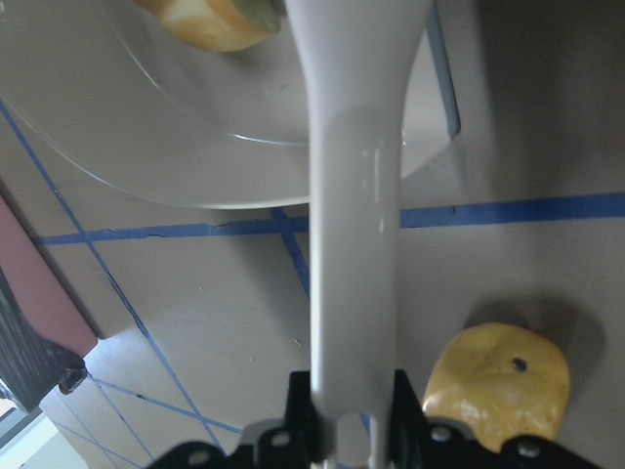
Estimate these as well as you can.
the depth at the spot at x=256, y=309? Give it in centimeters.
around 31.6 cm
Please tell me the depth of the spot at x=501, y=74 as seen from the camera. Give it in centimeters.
around 15.4 cm
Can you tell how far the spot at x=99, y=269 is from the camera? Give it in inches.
around 16.4 in
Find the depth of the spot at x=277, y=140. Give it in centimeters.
around 21.4 cm
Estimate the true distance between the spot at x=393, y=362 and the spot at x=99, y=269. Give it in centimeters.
around 36.0 cm
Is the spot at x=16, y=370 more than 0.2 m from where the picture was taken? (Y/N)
Y
